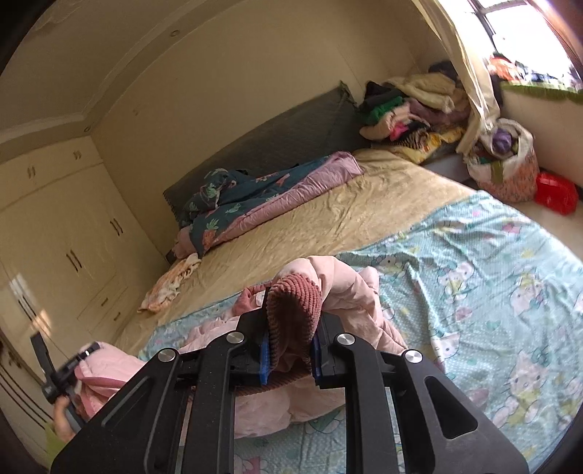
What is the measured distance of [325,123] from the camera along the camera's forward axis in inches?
69.91

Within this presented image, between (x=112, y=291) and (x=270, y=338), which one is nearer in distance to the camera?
(x=270, y=338)

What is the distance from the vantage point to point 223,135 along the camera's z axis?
2.067m

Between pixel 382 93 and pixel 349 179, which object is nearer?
pixel 349 179

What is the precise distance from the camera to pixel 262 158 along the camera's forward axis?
194.3 centimetres

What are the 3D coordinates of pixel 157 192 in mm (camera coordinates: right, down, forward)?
(-1613, -575, 2345)

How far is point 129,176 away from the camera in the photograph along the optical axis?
89.12 inches

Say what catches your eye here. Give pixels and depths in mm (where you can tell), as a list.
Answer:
- full bag [503, 171]
- red box [556, 197]
- dark pink ribbed cuff [293, 306]: 83 mm

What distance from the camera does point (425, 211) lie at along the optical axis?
0.607 meters

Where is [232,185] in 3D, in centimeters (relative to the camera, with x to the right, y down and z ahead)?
(-44.7, -41.7, 166.6)

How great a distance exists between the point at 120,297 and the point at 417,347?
2.647m

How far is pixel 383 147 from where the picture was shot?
5.039 feet

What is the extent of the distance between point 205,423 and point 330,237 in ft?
2.520

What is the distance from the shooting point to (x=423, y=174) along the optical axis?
792 millimetres

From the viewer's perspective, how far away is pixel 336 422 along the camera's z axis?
252mm

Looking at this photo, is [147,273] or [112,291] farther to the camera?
[147,273]

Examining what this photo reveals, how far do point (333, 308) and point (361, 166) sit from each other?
4.432 feet

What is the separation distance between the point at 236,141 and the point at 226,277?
61.97 inches
